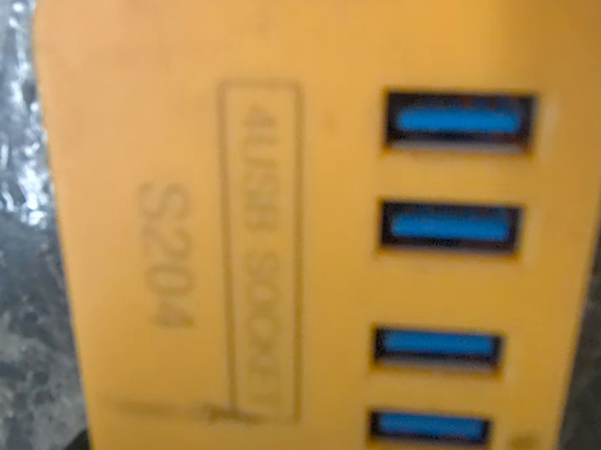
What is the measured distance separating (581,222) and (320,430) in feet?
0.108

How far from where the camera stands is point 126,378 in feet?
0.210

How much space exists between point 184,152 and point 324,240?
0.049ft

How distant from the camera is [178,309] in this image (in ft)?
0.194

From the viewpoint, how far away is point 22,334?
0.101 m

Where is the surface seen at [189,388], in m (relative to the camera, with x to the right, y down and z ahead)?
(-0.012, 0.016, 0.063)

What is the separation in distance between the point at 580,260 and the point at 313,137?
26mm

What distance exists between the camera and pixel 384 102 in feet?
0.157

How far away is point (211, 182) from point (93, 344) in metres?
0.023

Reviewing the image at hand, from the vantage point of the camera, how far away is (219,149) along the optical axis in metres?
0.051

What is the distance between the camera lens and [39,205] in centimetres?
8.9

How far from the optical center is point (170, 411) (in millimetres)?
65

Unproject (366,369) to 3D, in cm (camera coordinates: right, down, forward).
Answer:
(0.7, 1.3, 6.0)

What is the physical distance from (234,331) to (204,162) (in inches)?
0.67

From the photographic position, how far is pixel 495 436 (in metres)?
0.062

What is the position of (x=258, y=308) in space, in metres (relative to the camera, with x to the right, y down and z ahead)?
(-0.004, 0.007, 0.058)

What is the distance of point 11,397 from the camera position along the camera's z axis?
0.355 feet
